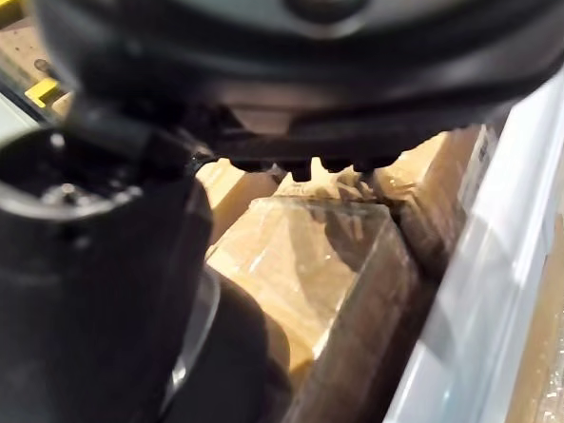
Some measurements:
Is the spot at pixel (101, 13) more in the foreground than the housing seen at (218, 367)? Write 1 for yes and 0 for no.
1
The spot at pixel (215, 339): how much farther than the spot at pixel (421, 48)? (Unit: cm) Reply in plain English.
From the camera, the spot at pixel (215, 339) is more distant than the spot at pixel (421, 48) by 4.4 centimeters.
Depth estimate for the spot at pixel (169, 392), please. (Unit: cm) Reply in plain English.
In camera coordinates, the spot at pixel (169, 392) has a depth of 7.4 centimeters.
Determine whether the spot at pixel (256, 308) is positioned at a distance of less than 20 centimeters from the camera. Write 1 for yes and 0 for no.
1
